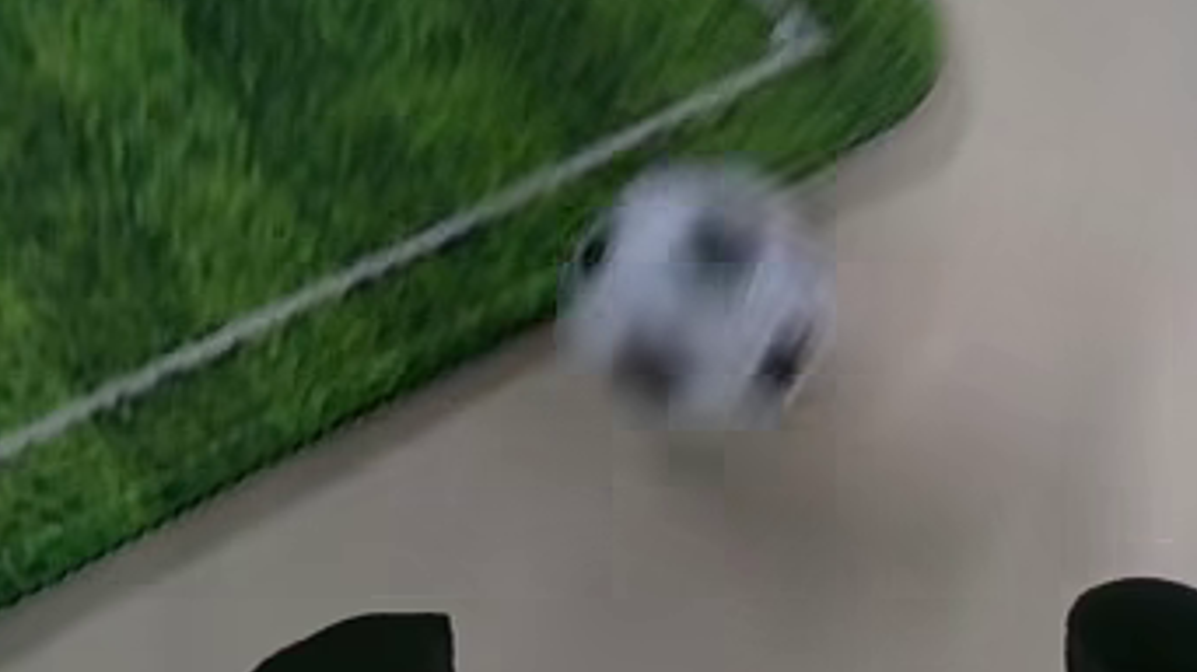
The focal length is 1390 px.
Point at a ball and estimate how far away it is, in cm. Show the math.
Pixel: (698, 295)
Edges: (594, 224), (814, 361)
Span in pixels = √((814 − 594)² + (361 − 224)²) = 259 px
Actual span ≈ 2.5 cm
Depth = focal length × actual span ÷ span in pixels = 1390 × 2.5 ÷ 259 = 13.4 cm
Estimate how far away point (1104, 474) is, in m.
0.14
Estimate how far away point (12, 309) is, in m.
0.13
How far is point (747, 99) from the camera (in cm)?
14.9
